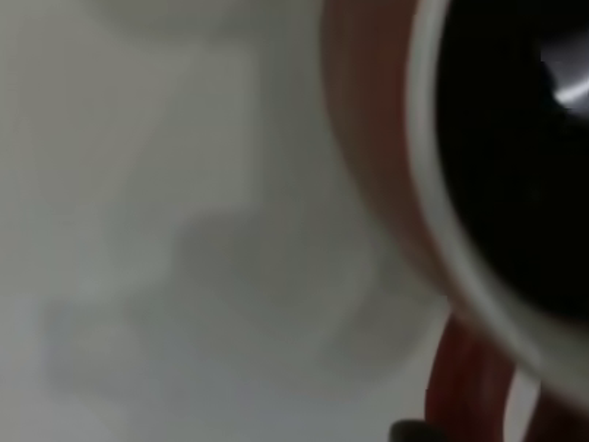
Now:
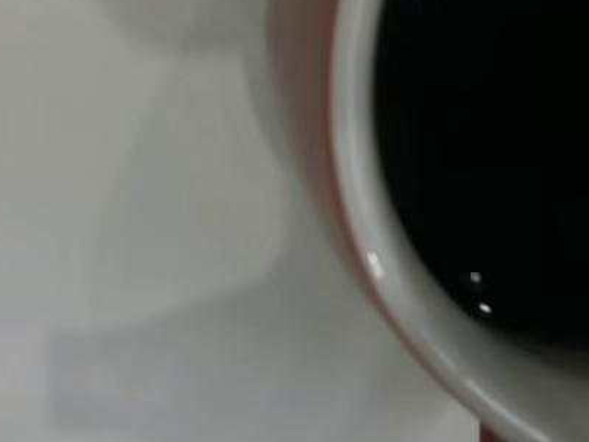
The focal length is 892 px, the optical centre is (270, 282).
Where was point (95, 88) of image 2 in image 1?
out of view
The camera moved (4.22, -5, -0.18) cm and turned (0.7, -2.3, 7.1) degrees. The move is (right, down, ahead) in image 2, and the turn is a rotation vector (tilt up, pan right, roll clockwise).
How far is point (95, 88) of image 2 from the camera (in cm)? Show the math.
Same point in image 1: out of view, so can't triangulate
Depth: about 17.9 cm
